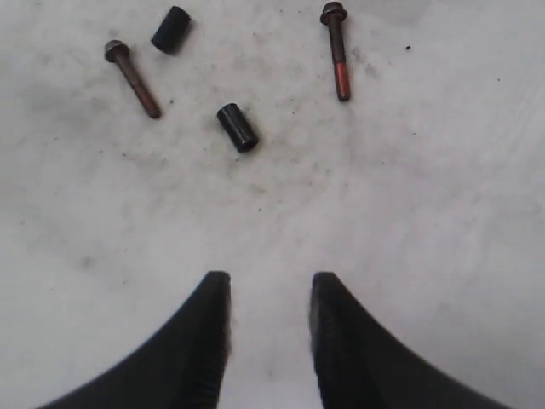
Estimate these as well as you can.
What does the sleeve measure lengthwise? Report lengths in millimeters. 38 millimeters
Hey, how wide's the sleeve? Report lengths in millimeters. 17 millimeters
What is the Euclidean distance between the sleeve seen at (237, 127) and the bolt seen at (338, 51)? Report lengths in millimeters. 94 millimeters
